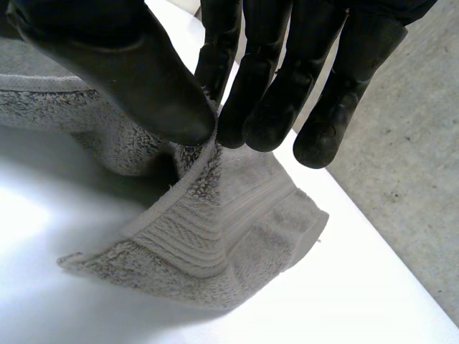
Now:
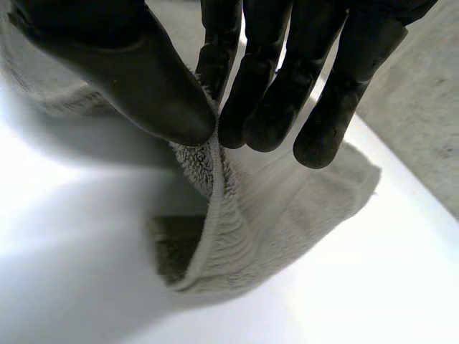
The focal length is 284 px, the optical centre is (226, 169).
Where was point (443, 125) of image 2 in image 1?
[391, 172]
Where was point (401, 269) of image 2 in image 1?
[337, 321]
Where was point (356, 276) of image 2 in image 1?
[286, 334]
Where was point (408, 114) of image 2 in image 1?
[360, 159]
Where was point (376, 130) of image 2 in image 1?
[332, 171]
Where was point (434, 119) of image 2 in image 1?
[383, 165]
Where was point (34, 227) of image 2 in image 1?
out of view
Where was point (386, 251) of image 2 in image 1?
[323, 304]
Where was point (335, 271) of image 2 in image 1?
[263, 331]
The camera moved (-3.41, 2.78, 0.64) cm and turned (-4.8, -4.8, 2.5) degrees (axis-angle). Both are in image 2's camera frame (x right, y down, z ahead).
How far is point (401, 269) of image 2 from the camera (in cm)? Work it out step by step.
In image 1: (337, 321)
Lens distortion: small
Without the rotation = (337, 321) rotated by (4.8, 4.8, -2.5) degrees = (366, 291)
Parallax in x = 366 - 401 = -35 px
Pixels from centre = 366 - 226 = 140 px
Depth = (focal length × move right - pixels from centre × move ahead) / parallax = (284 × (-3.41) - 140 × 0.64) / (-35) = (-968.44 - 89.6) / (-35) = -1058.04 / (-35) = 30.2 cm
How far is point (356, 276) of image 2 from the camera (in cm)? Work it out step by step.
In image 1: (286, 334)
Lens distortion: small
Without the rotation = (286, 334) rotated by (4.8, 4.8, -2.5) degrees = (315, 304)
Parallax in x = 315 - 356 = -41 px
Pixels from centre = 315 - 226 = 89 px
Depth = (focal length × move right - pixels from centre × move ahead) / parallax = (284 × (-3.41) - 89 × 0.64) / (-41) = (-968.44 - 56.96) / (-41) = -1025.4 / (-41) = 25.0 cm
